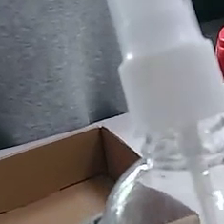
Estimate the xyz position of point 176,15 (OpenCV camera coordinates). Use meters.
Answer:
(0.014, -0.021, 0.096)

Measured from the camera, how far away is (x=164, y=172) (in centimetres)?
10.1

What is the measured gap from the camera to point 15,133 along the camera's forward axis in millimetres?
516

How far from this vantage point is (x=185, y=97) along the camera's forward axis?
94 millimetres

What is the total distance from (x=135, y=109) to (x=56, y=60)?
1.327 feet

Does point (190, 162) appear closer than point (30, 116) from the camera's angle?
Yes

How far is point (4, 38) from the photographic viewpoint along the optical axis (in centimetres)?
46.6

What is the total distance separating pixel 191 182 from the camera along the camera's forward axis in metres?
0.099

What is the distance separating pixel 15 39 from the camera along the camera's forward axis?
0.470 metres

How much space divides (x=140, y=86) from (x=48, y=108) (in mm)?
424

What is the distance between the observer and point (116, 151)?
41.5 cm

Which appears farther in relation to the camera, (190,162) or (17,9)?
(17,9)

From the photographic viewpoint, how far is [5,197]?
40.3cm

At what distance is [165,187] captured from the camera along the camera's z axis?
0.100 m

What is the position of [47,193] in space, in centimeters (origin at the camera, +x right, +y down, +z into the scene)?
(-6.2, 7.8, 42.0)

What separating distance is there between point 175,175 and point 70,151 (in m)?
0.319

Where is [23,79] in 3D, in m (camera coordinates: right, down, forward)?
(-0.096, -0.035, 0.492)

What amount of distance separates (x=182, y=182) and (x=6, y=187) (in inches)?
12.77

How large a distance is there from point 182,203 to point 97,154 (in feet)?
1.095

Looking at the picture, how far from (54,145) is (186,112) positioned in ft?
1.042
